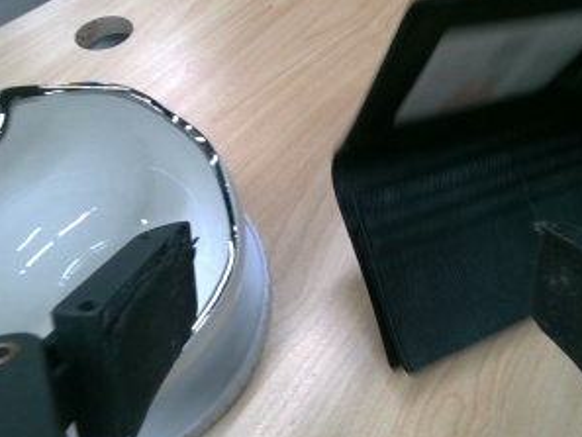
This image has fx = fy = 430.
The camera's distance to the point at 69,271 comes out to 0.227 metres.
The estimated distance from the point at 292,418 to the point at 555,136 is 0.195 metres.
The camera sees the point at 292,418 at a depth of 0.200 metres.
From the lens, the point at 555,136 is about 0.214 metres away.
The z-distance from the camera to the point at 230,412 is 0.203 metres.
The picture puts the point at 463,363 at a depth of 0.207 metres.
